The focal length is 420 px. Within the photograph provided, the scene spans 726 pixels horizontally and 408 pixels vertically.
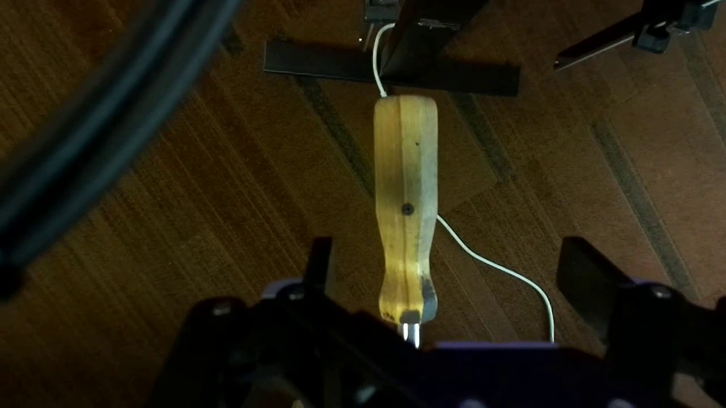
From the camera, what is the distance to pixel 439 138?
43.30 inches

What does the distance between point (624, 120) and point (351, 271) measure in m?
0.855

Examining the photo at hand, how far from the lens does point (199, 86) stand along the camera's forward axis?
102.7 centimetres

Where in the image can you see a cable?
[151,94]

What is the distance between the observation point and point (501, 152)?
112.0cm

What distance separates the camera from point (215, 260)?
1.070 meters

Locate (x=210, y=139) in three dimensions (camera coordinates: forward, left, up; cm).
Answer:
(104.3, 39.1, 16.5)

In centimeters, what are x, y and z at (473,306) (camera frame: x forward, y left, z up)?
(115.6, -29.8, -28.3)

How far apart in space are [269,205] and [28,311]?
64.2 centimetres

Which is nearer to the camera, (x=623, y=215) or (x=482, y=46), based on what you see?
(x=482, y=46)

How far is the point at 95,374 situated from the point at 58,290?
0.764 ft

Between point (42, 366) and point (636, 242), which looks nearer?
point (42, 366)

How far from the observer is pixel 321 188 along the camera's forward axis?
1083 millimetres

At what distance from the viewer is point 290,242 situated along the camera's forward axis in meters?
1.087

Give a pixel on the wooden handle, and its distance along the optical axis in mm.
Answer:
(405, 192), 225 mm

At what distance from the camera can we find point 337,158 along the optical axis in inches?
42.47

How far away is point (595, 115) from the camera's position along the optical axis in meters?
1.135

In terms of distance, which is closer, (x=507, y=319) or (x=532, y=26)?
(x=532, y=26)

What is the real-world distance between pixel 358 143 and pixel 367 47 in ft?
0.771
